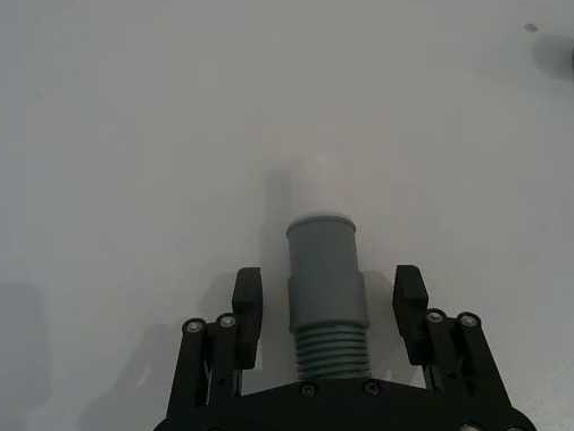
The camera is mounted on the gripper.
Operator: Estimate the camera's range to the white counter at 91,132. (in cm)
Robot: 19.9 cm
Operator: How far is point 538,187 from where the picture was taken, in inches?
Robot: 7.8 in
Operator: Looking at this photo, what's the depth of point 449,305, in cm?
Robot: 17.3 cm
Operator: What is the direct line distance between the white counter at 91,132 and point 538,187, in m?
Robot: 0.200 m
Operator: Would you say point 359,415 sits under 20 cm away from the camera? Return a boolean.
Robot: True
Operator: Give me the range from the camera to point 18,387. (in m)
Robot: 0.163 m
